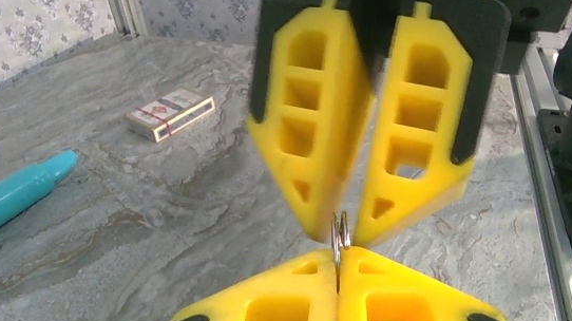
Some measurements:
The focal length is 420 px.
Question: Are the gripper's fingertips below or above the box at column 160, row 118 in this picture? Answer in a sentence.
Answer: The gripper's fingertips appear below the box at column 160, row 118 in the picture.

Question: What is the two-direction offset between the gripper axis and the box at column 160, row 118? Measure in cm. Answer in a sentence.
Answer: The gripper should go 19.9 cm to the left and 13.5 cm down.

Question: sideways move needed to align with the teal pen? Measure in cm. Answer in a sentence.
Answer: Measured left/right from the fingertips, the teal pen sits 28.1 cm to the left.

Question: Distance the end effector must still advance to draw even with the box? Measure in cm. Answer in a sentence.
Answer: The gripper's remaining advance to be level with the box is 35.7 cm.

